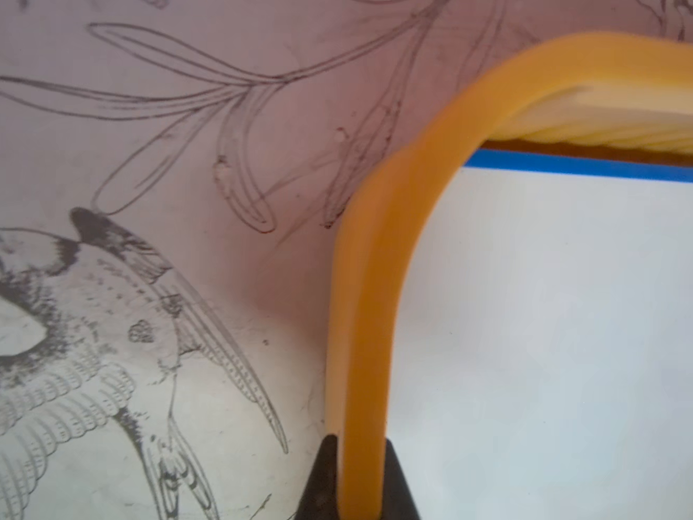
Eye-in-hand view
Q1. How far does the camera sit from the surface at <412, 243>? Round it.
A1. 6 centimetres

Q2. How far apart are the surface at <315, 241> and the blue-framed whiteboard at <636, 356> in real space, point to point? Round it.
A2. 14 centimetres

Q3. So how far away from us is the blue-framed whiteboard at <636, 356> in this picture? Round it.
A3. 15 centimetres

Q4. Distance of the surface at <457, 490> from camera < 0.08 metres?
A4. no

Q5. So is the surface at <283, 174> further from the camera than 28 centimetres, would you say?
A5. no

